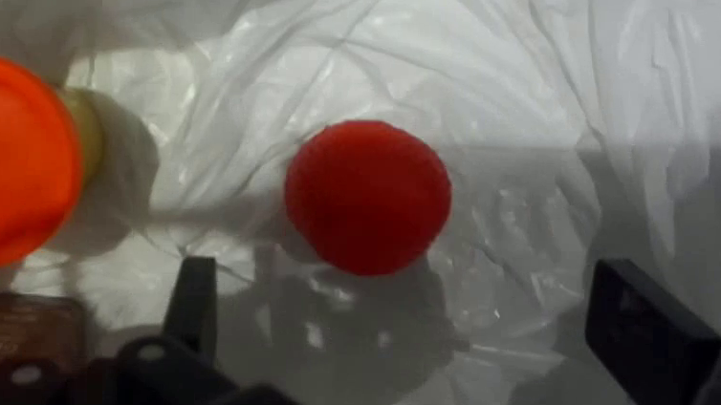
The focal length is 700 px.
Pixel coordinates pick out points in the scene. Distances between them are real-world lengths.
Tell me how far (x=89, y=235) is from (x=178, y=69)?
0.058 metres

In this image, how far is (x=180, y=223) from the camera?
208 mm

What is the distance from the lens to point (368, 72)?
0.209 m

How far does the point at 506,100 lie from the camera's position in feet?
0.704

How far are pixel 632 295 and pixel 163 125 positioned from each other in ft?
0.435

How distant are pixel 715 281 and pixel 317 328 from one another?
0.120 meters

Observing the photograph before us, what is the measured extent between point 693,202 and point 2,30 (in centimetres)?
21.1

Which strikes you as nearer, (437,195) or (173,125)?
(437,195)

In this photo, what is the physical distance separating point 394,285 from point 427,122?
52 millimetres

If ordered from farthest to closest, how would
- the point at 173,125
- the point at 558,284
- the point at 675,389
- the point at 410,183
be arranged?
the point at 558,284
the point at 173,125
the point at 410,183
the point at 675,389

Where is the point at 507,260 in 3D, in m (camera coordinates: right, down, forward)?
(0.045, 0.018, 0.227)

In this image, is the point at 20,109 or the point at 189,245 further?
the point at 189,245

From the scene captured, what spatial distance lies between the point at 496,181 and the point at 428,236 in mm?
45

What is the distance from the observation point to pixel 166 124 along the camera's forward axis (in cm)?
20.5

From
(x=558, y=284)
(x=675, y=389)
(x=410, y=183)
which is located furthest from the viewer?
(x=558, y=284)

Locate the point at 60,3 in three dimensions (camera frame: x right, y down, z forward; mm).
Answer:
(-88, -59, 197)

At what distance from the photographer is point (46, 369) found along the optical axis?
104 mm

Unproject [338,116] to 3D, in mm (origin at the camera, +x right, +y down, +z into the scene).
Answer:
(-7, -26, 210)

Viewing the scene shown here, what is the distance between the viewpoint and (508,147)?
0.716ft

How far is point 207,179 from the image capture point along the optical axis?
0.207 m

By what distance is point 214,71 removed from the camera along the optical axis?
0.203 m

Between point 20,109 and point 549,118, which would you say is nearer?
point 20,109

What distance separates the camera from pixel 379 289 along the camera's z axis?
22.4cm
